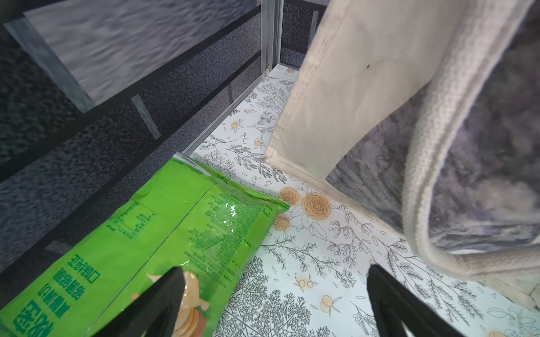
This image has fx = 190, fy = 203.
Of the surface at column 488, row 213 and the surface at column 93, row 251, the surface at column 488, row 213 is higher.
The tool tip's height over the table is 14 centimetres.
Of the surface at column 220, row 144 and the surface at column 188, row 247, the surface at column 188, row 247 is higher.
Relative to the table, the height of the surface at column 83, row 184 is 3 centimetres.
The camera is 24 centimetres above the table.
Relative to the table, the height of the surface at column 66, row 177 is 5 centimetres.
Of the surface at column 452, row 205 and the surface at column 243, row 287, the surface at column 243, row 287 is lower.
